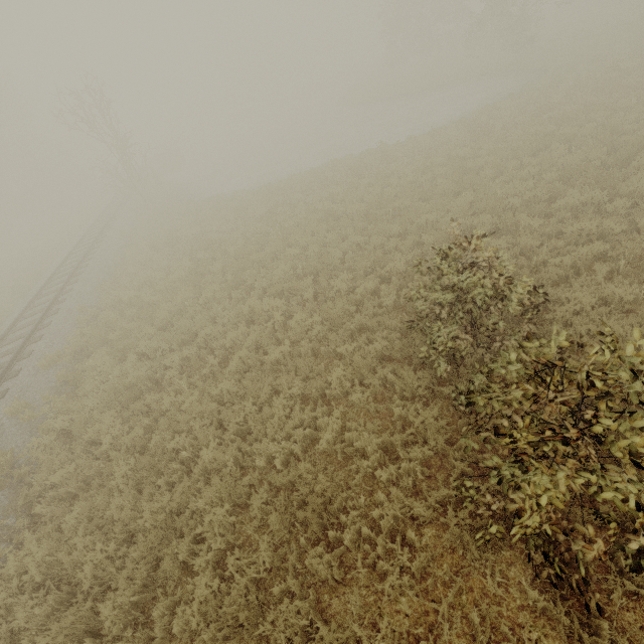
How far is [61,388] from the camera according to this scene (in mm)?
9672

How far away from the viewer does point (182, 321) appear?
10305 millimetres

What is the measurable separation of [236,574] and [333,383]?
3353 millimetres

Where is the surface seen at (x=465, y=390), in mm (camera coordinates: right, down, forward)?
(2510, 1207, 5637)

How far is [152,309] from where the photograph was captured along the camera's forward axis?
12062 millimetres

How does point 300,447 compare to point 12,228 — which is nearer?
point 300,447

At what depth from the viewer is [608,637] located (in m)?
3.19

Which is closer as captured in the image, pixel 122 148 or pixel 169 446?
pixel 169 446

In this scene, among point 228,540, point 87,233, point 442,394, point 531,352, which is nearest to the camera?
point 531,352

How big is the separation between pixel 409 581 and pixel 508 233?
8.65 m

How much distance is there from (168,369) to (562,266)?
1023 cm

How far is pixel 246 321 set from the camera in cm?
980

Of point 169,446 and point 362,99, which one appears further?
point 362,99

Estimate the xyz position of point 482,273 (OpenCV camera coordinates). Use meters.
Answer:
(2.52, -0.77, 5.05)

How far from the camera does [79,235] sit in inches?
981

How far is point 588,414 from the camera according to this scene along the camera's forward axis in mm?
3270

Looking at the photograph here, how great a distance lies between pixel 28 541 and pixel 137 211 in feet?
80.1

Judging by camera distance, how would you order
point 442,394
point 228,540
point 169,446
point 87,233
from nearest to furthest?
point 228,540, point 442,394, point 169,446, point 87,233

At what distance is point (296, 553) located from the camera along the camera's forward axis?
4844 millimetres

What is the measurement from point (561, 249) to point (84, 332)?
48.7ft

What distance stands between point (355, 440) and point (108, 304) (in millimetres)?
12363

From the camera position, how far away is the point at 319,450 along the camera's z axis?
582 cm

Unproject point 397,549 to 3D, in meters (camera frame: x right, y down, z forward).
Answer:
(1.07, 3.22, 4.55)
